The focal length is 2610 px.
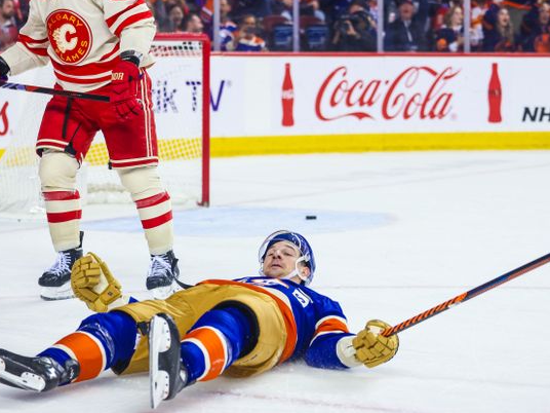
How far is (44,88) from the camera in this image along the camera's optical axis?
895cm

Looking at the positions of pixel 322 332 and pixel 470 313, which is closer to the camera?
pixel 322 332

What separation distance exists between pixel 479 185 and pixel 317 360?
1090 cm

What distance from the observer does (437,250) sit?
458 inches

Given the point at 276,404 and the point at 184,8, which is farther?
the point at 184,8

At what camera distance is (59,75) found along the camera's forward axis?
30.6 ft

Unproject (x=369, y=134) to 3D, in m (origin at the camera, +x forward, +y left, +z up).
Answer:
(23.50, -0.85, 0.65)

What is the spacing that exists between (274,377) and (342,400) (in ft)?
1.49

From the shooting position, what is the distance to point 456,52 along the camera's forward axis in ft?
78.2

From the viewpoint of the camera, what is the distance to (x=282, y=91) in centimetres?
2280

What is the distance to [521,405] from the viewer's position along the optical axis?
243 inches

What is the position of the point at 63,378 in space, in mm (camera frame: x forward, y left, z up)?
(5962, 483, -392)

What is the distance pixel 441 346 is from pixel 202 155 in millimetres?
8080

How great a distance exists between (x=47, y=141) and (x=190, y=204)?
6.16m

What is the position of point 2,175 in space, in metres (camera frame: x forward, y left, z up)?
(13.96, 1.45, 0.17)

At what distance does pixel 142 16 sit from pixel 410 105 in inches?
581

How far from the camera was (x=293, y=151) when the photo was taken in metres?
23.0

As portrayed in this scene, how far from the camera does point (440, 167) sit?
20.3 m

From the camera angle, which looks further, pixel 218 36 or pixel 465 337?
pixel 218 36

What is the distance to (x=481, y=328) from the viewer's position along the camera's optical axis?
8.12 m

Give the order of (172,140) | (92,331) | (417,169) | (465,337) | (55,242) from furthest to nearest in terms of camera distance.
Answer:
(417,169) → (172,140) → (55,242) → (465,337) → (92,331)

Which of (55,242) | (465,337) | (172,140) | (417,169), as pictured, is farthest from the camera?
(417,169)

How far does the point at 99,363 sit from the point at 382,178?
41.5ft
